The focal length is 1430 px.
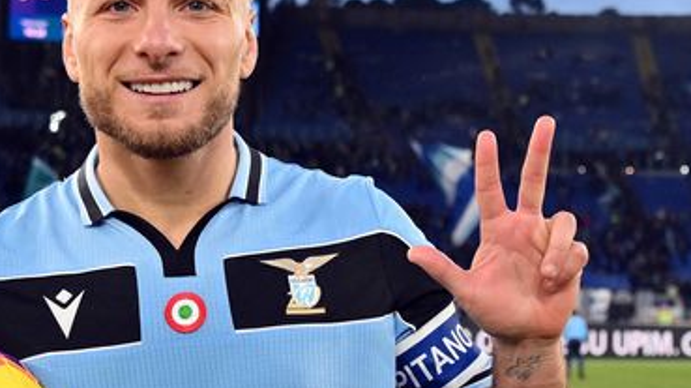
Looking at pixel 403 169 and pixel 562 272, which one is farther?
pixel 403 169

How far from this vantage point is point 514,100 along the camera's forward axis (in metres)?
50.9

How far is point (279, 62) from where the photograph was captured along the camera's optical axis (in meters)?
51.0

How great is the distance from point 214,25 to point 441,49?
166ft

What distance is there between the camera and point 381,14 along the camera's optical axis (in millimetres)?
52946

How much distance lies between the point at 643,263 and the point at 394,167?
838 centimetres

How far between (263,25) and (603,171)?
40.3 ft

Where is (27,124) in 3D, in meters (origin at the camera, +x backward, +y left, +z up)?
(-44.76, 10.11, 2.23)

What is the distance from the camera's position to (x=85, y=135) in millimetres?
44534

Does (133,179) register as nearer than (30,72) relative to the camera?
Yes

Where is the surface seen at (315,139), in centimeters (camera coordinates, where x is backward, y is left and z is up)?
(-4762, 100, 180)

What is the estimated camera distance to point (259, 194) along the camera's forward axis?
2499 mm

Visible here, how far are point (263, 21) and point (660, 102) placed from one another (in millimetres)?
14640

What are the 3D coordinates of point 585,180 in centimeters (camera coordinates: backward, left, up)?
(-4848, -792, 42)

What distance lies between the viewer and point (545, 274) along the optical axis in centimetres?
230

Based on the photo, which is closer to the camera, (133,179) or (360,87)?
(133,179)

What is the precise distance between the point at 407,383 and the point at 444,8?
5160cm

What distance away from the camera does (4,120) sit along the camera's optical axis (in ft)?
147

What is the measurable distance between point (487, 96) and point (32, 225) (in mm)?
48897

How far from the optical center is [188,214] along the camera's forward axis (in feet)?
8.11

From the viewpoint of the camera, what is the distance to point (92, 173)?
8.23ft
